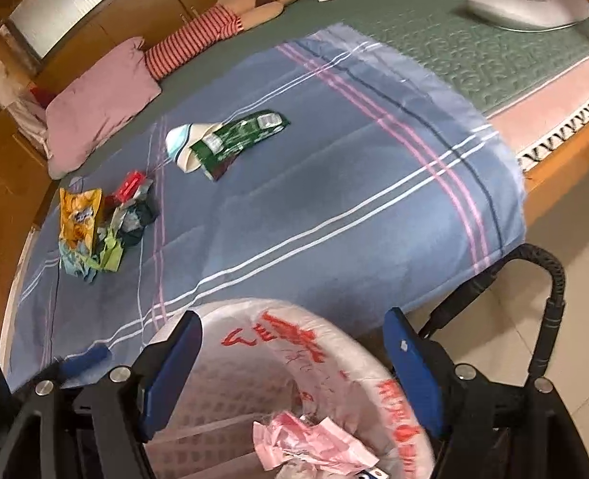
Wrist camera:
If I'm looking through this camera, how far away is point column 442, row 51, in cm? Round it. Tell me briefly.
Along the camera's viewing axis, point column 442, row 51 is 37 centimeters out.
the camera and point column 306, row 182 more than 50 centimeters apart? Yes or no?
no
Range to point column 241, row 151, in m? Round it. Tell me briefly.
The distance from the camera to point column 241, row 151 is 0.40 meters.
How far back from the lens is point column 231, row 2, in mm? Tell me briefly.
From the lens, point column 231, row 2 is about 862 millimeters away.
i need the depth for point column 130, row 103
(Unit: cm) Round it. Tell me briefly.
The depth of point column 130, row 103 is 82 centimeters.
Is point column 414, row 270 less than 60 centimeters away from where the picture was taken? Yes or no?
yes
